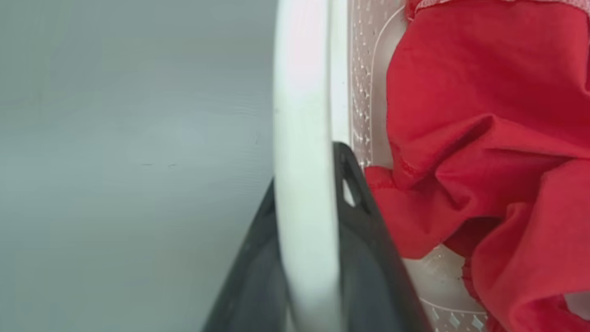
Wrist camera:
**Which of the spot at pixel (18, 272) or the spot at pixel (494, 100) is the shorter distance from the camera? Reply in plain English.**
From the camera's viewpoint, the closer of the spot at pixel (18, 272) and the spot at pixel (494, 100) is the spot at pixel (494, 100).

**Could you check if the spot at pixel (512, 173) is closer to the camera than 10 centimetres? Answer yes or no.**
No.

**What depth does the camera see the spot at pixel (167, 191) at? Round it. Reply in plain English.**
The spot at pixel (167, 191) lies at roughly 32 centimetres from the camera.

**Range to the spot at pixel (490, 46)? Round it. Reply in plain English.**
Looking through the camera, the spot at pixel (490, 46) is about 16 centimetres away.

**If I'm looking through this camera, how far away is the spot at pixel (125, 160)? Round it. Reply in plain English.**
Looking through the camera, the spot at pixel (125, 160) is about 33 centimetres away.

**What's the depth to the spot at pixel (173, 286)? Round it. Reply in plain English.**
The depth of the spot at pixel (173, 286) is 31 centimetres.

